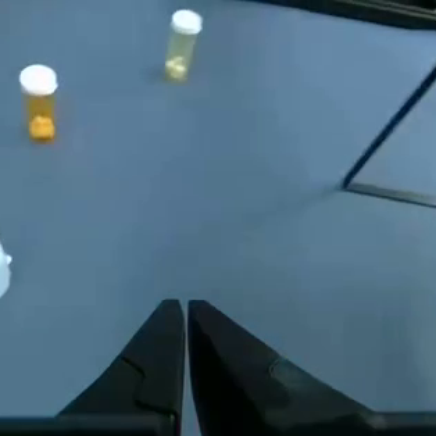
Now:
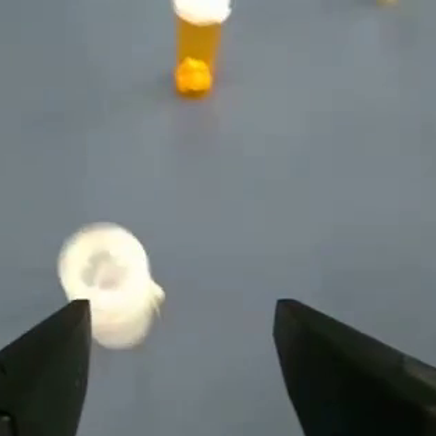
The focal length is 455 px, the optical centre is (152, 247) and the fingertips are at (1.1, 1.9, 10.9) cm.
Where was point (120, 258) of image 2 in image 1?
out of view
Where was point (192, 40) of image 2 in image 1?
[35, 105]
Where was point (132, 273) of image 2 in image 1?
out of view
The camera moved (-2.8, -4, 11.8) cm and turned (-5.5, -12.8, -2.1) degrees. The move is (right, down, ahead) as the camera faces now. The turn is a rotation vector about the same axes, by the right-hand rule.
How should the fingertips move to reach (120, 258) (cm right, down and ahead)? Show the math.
Match in image 1: out of view, so can't triangulate
Depth ≈ 15.8 cm
Right of the camera = (x - centre x) · depth / focal length = (120 - 152) · 15.8 / 455 = -1.1 cm
Down from the camera = (y - centre y) · depth / focal length = (258 - 247) · 15.8 / 455 = 0.4 cm
From the fingertips = (right, down, depth) - fingertips = (-1.1, 0.4, 15.8) - (1.1, 1.9, 10.9) = (-2.2, -1.5, 4.9) cm
Is that point where the fingertips would close? no
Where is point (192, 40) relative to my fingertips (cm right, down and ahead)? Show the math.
Match in image 1: (35, 105)
Lens distortion: small
Corrected for the turn = (35, 105) rotated by (5.5, 12.8, 2.1) degrees = (143, 58)
Parallax in x = 143 - 192 = -49 px
Pixels from centre = 143 - 152 = -9 px
Depth = (focal length · move right - pixels from centre · move ahead) / parallax = (455 · (-2.8) - (-9) · 11.8) / (-49) = (-1274 - (-106.2)) / (-49) = -1167.8 / (-49) = 23.8 cm
Right of the camera = (x - centre x) · depth / focal length = (192 - 152) · 23.8 / 455 = 2.1 cm
Down from the camera = (y - centre y) · depth / focal length = (40 - 247) · 23.8 / 455 = -10.8 cm
From the fingertips = (right, down, depth) - fingertips = (2.1, -10.8, 23.8) - (1.1, 1.9, 10.9) = (1.0, -12.7, 12.9) cm
Is that point where the fingertips would close? no
